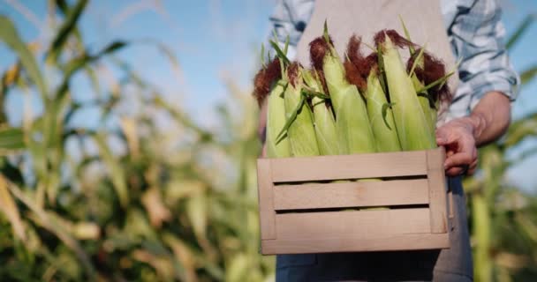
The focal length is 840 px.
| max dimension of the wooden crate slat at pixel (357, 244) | 0.3 m |
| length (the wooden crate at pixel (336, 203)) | 0.3 m |
